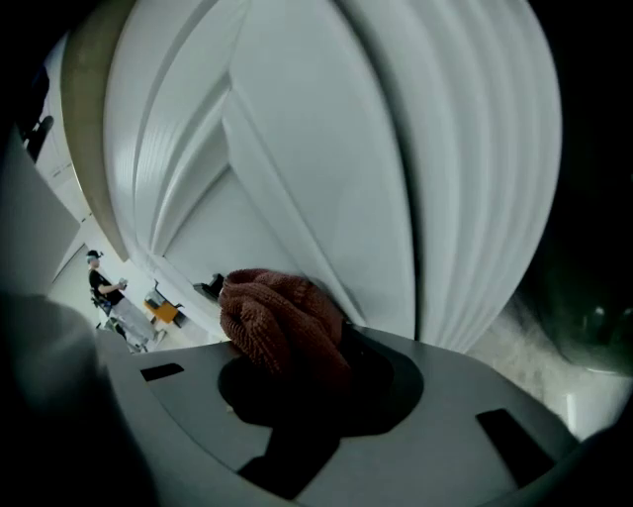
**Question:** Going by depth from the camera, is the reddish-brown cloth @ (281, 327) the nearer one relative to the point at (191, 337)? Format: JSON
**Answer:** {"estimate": true}

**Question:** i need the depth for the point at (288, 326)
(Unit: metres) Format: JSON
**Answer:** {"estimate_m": 0.068}

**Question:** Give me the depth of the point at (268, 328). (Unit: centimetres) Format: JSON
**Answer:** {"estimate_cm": 6.5}

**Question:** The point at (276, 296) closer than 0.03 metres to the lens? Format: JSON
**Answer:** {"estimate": false}

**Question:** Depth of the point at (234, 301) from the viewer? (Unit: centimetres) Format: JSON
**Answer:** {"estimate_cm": 7.6}

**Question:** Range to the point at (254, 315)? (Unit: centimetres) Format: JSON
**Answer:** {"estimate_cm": 6.8}

